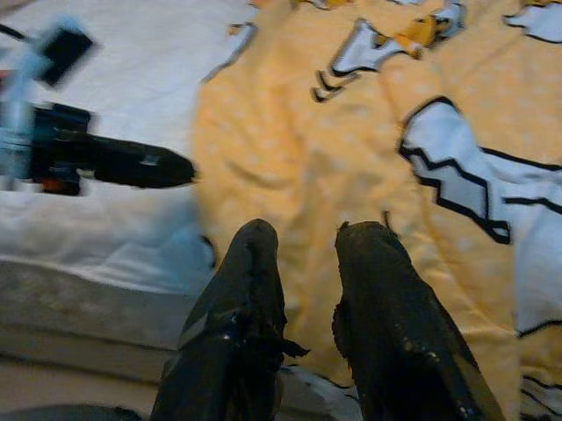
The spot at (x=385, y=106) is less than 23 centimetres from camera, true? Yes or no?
No
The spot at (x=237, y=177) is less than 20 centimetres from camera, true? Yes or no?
No
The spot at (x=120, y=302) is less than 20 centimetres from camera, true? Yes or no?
No
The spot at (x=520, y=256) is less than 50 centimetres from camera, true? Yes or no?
Yes
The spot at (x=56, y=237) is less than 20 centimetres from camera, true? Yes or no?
No
